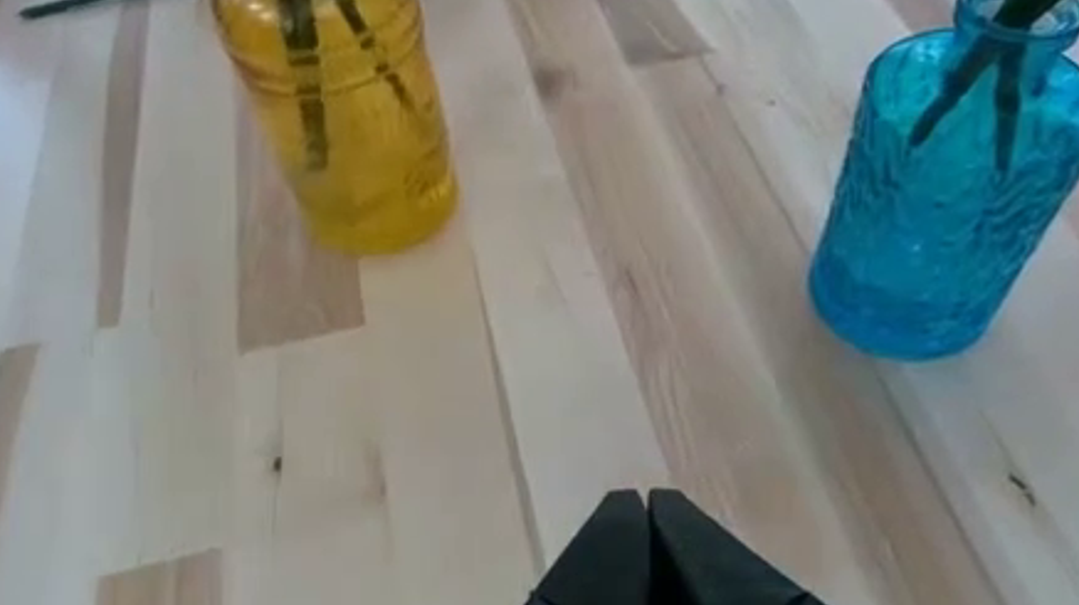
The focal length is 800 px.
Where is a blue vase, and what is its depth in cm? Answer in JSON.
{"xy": [961, 174], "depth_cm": 21.1}
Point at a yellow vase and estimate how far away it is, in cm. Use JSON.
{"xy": [314, 1], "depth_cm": 24.0}
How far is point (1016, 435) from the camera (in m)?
0.251
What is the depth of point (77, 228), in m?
0.324
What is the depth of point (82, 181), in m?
0.339
